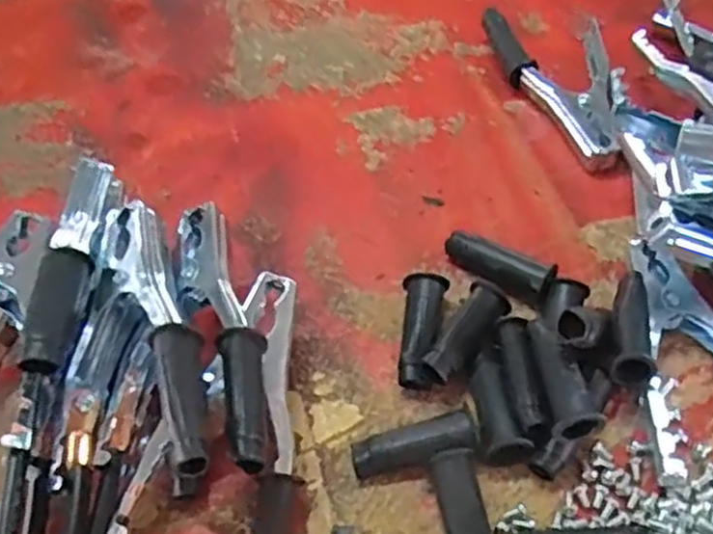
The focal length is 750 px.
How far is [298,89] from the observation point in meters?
0.528

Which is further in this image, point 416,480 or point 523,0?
point 523,0

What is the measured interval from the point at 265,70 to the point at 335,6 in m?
0.089

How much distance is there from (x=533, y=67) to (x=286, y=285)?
24.5cm

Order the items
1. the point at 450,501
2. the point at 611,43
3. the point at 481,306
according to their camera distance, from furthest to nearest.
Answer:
the point at 611,43 > the point at 481,306 > the point at 450,501

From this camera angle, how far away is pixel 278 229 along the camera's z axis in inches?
17.85

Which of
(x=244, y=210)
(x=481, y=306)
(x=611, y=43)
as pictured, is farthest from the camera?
(x=611, y=43)

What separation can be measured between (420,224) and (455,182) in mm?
37

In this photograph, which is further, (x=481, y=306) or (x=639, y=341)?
(x=481, y=306)

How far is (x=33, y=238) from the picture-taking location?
0.405 meters

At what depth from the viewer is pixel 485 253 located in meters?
0.419

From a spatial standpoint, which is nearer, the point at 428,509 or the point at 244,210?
the point at 428,509

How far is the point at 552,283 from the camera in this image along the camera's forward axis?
40.5cm

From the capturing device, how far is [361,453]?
36.1 cm

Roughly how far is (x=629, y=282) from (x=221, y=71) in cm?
32.0

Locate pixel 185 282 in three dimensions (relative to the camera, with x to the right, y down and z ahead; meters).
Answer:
(-0.082, 0.008, 0.368)

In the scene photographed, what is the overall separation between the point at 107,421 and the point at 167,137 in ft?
0.748

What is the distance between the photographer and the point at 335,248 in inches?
17.50

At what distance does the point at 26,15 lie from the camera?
583mm

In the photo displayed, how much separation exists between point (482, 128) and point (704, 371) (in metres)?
0.208

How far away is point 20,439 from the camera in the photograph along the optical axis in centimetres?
32.5

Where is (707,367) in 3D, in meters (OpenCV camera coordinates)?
(0.187, 0.054, 0.388)

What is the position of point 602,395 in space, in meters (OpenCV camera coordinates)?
(0.122, 0.064, 0.364)
